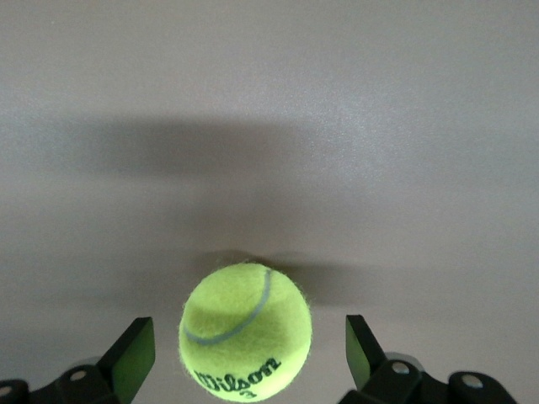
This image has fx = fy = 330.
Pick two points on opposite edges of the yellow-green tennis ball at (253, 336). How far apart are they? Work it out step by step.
Real size ~ 6.4 cm
Edges: (186, 303), (304, 362)
Apparent size = sqrt((304 - 186)**2 + (362 - 303)**2) = 132 px
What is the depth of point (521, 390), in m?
0.22
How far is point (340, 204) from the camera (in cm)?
19.2
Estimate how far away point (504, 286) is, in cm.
20.4
